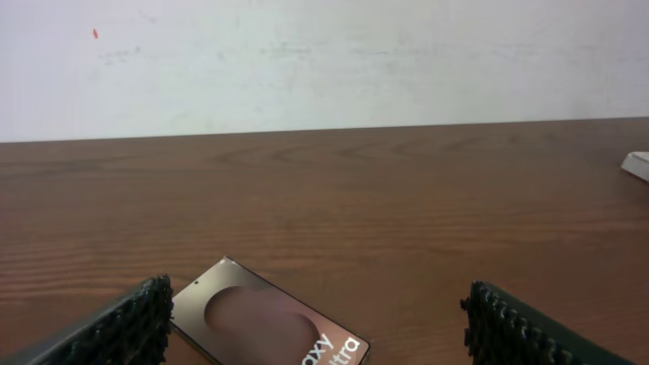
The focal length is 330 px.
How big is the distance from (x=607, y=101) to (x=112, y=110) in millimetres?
1027

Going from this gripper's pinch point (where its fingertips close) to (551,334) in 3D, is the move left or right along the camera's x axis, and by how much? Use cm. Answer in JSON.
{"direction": "right", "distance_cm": 4.4}

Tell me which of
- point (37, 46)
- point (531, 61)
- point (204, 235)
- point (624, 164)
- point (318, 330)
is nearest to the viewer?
point (318, 330)

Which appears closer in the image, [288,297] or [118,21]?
[288,297]

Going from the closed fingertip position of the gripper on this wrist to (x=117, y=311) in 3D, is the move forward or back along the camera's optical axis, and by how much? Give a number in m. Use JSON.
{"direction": "back", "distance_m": 0.021}

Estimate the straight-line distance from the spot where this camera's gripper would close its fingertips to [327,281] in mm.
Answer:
230

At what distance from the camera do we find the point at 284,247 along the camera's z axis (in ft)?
1.162

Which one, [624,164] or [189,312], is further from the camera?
[624,164]

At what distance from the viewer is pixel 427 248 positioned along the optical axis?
0.361 m

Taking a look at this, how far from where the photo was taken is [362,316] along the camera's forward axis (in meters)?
0.285

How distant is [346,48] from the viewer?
1.870 feet

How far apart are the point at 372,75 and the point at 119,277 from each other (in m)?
0.498

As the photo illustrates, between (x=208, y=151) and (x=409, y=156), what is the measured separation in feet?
1.093

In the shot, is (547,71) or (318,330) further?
(547,71)

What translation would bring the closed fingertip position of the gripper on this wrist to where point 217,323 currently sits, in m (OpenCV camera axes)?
(-0.087, 0.080, 0.169)

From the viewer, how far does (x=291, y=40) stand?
0.544 m

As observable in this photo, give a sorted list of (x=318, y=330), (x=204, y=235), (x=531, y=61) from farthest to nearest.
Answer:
(x=531, y=61) → (x=204, y=235) → (x=318, y=330)

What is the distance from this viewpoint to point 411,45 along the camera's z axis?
0.590 meters

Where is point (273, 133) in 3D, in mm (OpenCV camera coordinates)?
(-101, -93, 616)

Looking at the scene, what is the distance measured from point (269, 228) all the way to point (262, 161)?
167mm

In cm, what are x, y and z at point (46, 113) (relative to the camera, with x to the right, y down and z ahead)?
(-45.6, -11.3, 52.8)

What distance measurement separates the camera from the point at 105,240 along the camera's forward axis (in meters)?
0.353

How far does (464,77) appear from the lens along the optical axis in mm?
644

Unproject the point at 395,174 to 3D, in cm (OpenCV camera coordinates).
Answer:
(10.3, -1.2, 49.8)

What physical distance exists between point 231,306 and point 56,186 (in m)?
0.341

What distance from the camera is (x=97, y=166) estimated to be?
1.588ft

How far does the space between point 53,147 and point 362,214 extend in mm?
515
